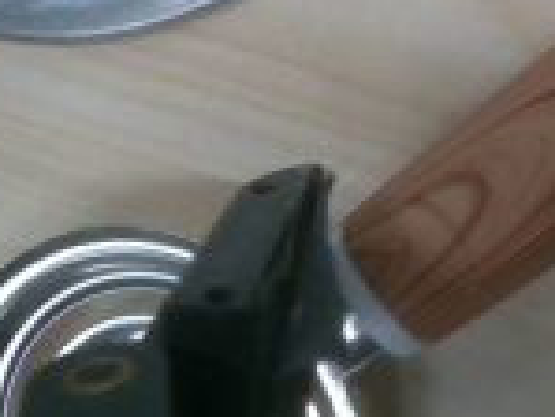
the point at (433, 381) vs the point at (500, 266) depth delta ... 4.6 cm
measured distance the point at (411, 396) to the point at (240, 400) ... 6.5 cm
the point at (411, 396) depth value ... 13.0 cm
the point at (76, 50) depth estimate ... 14.0 cm
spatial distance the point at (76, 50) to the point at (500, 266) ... 8.6 cm
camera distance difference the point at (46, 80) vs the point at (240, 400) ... 7.3 cm
